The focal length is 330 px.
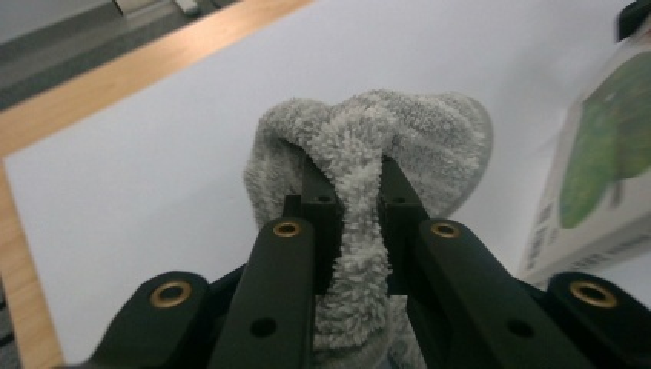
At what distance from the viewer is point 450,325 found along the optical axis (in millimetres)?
62

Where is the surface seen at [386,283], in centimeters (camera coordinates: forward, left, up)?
(8.7, -1.6, -2.6)

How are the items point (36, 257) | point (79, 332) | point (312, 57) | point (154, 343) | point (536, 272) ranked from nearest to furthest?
point (154, 343)
point (536, 272)
point (79, 332)
point (36, 257)
point (312, 57)

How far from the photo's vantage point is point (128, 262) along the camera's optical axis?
0.794 ft

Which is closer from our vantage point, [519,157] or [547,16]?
[519,157]

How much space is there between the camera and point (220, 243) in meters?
0.246

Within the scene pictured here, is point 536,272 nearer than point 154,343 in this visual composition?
No

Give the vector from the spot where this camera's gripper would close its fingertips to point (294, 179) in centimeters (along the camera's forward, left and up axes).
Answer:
(1.9, 2.2, 0.4)

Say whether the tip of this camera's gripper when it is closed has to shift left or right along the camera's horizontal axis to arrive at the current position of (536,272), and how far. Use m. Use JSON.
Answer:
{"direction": "right", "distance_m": 0.116}

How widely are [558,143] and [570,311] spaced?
265mm

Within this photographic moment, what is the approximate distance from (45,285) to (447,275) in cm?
28.9

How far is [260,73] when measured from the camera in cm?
33.0

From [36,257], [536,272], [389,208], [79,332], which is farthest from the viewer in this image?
[36,257]

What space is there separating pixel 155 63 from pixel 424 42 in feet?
0.942

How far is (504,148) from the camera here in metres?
0.274

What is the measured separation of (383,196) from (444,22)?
33.9cm

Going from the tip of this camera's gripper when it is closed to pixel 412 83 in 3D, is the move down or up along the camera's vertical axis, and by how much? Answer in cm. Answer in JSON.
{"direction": "up", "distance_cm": 9.7}

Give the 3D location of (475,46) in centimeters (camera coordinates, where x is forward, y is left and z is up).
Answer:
(33.6, -15.1, 14.0)

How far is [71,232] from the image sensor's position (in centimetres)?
25.6

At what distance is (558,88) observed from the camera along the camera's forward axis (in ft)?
0.999

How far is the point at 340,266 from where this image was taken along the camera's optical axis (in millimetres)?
85

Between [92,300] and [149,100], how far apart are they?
0.186 meters

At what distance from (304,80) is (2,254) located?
0.923 feet

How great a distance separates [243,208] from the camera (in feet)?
0.849

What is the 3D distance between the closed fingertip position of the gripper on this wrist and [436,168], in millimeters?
59

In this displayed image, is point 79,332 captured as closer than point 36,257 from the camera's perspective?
Yes

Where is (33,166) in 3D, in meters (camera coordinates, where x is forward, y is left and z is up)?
(0.289, 0.256, 0.016)
